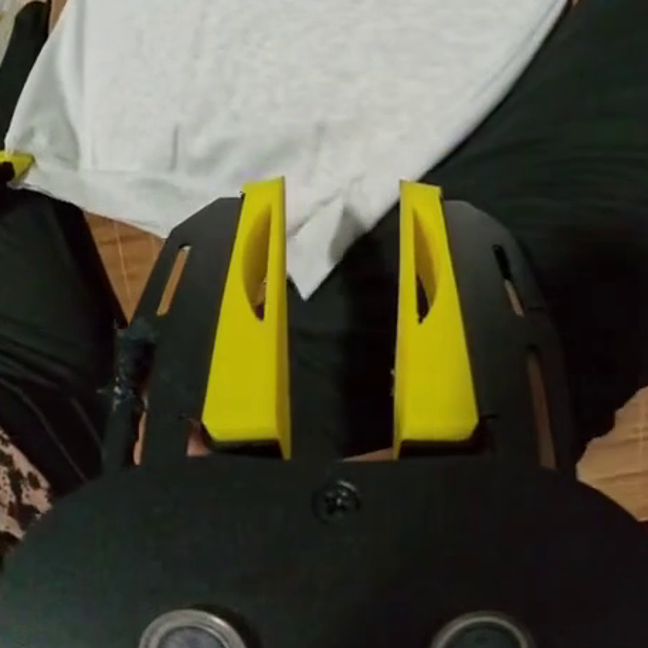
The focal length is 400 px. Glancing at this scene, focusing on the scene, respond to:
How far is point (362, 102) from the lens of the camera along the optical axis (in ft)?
0.955

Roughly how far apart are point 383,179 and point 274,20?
0.212m

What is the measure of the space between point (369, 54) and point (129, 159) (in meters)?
0.318

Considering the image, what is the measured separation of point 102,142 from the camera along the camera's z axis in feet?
1.451

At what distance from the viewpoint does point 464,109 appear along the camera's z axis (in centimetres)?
24.5

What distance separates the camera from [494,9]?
0.222 metres

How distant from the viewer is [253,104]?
0.337 meters

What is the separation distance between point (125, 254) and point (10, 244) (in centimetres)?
17.6

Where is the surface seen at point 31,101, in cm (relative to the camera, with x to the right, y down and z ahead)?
(-42.4, -27.7, 40.6)

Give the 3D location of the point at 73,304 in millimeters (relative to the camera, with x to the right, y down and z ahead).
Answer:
(-337, -7, 480)

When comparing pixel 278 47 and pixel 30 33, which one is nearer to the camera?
pixel 278 47

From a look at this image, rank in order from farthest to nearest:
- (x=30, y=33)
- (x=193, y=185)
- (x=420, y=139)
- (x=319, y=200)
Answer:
(x=30, y=33) > (x=193, y=185) > (x=319, y=200) > (x=420, y=139)

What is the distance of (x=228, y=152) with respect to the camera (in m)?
0.354

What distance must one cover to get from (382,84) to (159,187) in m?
0.271

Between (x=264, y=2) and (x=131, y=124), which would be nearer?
(x=264, y=2)

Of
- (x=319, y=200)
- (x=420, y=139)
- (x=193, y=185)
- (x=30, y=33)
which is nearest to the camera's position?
(x=420, y=139)

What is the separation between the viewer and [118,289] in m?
0.508

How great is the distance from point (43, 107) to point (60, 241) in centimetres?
19.6

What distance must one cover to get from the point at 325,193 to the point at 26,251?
0.434 metres

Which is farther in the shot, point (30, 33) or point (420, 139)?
point (30, 33)

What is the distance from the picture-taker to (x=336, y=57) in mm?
291

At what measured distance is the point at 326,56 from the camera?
0.295 m

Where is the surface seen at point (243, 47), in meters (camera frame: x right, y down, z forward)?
(-0.088, -0.276, 0.330)
